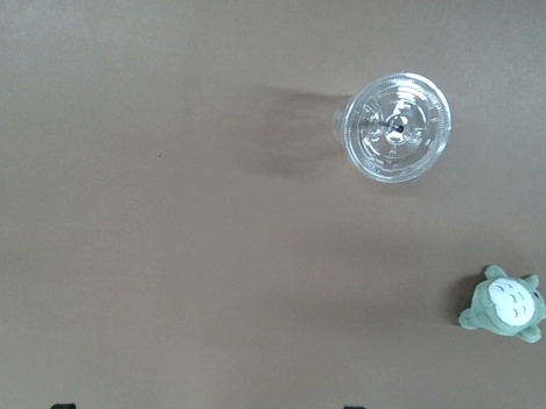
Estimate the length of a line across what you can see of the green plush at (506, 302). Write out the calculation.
Physical span ~ 7.3 cm
Edge pixels: (499, 333), (513, 278)
Span in pixels = sqrt((513 - 499)**2 + (333 - 278)**2) = 57 px
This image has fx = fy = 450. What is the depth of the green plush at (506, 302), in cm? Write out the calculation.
Depth = focal length * physical span / span in pixels = 450 * 7.3 / 57 = 57.6 cm
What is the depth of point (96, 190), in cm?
56.5
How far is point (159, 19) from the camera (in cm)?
50.6
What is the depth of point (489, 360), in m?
0.659
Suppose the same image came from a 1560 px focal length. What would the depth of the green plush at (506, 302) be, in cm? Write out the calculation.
Depth = focal length * physical span / span in pixels = 1560 * 7.3 / 57 = 199.8 cm
